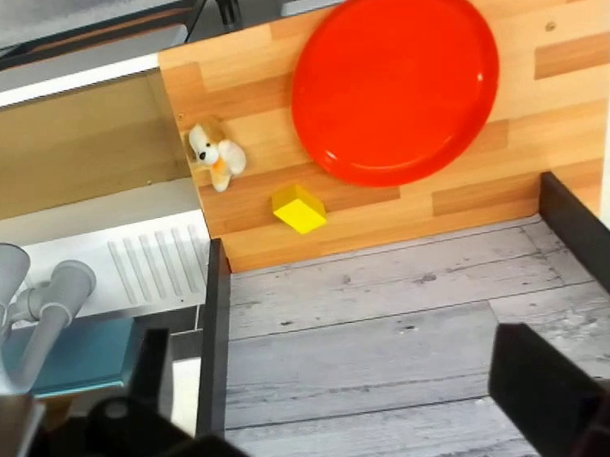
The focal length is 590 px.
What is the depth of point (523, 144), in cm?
56.0
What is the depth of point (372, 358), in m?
0.49
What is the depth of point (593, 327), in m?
0.46
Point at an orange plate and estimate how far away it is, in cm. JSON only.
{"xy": [393, 83], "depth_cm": 53.1}
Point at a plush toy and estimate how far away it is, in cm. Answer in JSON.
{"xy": [216, 154], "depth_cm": 53.9}
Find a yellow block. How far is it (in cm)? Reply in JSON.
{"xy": [300, 208], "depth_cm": 56.8}
